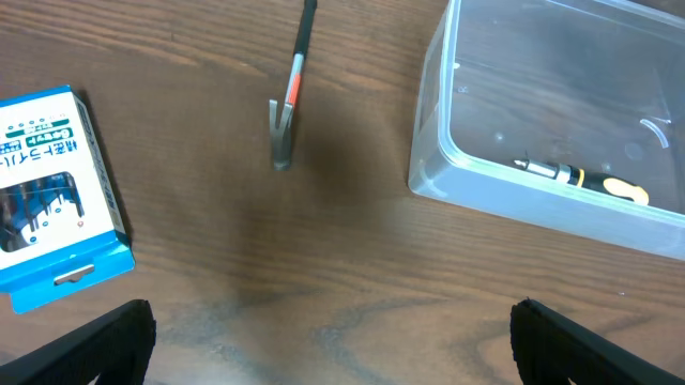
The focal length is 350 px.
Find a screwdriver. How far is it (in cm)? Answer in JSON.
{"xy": [600, 182], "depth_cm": 31.1}
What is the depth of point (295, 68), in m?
0.302
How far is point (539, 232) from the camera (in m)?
0.312
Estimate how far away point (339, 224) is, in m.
0.284
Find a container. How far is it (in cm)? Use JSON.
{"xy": [552, 79], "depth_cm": 37.2}
